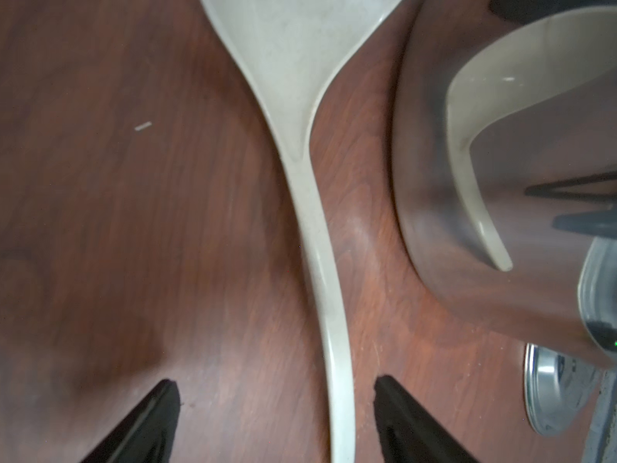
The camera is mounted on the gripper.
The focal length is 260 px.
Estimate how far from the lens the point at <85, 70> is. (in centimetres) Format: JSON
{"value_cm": 7.7}

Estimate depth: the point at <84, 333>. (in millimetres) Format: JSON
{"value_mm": 81}

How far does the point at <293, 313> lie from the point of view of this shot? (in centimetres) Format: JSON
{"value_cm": 12.7}

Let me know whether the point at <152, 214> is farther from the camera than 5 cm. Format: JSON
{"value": true}

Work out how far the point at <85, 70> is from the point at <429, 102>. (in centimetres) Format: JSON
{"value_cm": 13.9}

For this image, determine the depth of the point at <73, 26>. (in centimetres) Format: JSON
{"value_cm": 7.4}

